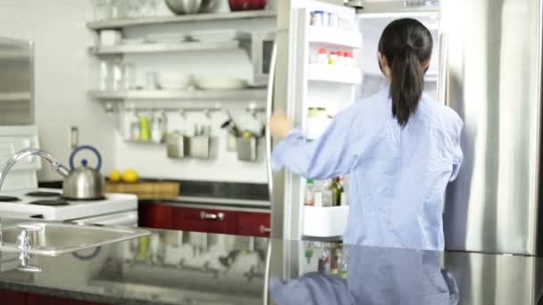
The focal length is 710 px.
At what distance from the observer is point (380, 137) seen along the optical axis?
95.4 inches

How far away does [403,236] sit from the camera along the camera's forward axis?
2.44m

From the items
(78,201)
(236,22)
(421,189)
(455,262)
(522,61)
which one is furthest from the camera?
(236,22)

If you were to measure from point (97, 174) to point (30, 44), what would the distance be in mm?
879

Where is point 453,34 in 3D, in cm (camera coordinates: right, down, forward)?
(76, -49, 296)

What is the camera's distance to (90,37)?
4762 mm

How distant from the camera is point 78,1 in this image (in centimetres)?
464

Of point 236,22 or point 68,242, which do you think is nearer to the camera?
point 68,242

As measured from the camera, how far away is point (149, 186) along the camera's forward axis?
4.39 meters

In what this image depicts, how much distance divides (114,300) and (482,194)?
196 cm

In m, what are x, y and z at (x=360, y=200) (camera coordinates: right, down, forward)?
(0.31, 0.17, 2.49)

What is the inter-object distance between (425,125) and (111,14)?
9.53 ft

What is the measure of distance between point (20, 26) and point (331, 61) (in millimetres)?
2049

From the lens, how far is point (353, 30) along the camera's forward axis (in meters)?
3.21

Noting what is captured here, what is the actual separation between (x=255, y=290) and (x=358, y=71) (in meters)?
1.86

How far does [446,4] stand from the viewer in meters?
2.97

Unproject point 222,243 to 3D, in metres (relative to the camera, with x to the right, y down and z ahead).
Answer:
(-0.15, 0.28, 2.16)

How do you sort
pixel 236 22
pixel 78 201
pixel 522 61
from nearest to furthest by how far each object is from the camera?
pixel 522 61 < pixel 78 201 < pixel 236 22

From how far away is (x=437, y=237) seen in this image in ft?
8.31

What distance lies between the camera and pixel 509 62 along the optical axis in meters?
2.89

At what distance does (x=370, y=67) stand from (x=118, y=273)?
2.13 metres

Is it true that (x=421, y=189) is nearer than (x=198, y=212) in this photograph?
Yes

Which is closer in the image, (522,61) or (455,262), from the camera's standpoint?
(455,262)
